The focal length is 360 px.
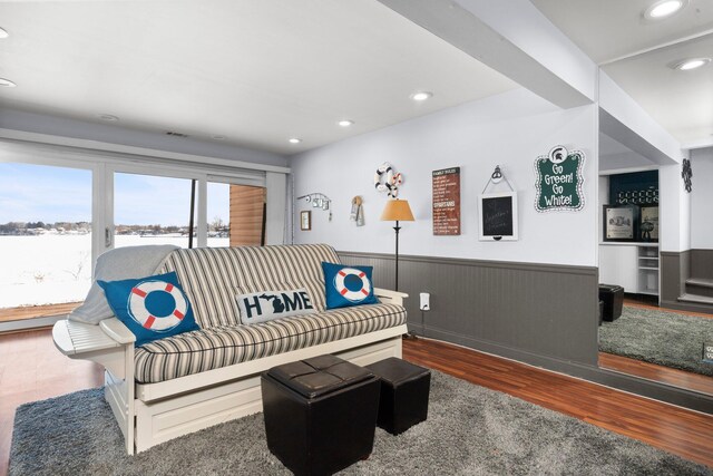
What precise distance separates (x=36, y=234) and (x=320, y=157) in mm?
3524

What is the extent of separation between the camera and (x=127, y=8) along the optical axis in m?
2.04

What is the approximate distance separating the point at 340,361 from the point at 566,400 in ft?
5.15

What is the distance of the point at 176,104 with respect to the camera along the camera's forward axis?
3576 mm

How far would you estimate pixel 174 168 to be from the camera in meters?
4.91

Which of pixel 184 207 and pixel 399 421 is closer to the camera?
pixel 399 421

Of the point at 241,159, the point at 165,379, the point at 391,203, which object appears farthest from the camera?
the point at 241,159

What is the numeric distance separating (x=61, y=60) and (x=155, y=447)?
8.98 feet

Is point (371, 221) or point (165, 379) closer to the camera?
point (165, 379)

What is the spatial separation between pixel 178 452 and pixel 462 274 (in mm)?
2667

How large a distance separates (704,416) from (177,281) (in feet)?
11.1

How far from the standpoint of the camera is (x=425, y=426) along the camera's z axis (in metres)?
1.99

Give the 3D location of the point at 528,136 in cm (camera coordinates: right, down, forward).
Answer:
(146, -86, 308)

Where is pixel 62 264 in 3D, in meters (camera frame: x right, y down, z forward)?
(-3.45, 0.31, 4.28)

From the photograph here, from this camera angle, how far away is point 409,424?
6.43ft

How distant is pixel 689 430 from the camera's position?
2020mm

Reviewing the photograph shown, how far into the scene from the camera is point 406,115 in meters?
3.91

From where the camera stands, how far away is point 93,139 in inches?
170

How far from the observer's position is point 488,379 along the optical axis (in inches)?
106

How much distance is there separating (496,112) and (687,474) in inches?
109

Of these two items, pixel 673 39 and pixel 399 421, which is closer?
pixel 399 421

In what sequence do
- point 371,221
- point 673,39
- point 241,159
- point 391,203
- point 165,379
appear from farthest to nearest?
point 241,159 > point 371,221 > point 391,203 > point 673,39 > point 165,379

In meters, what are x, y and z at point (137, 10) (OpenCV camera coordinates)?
(-1.24, -1.28, 2.05)
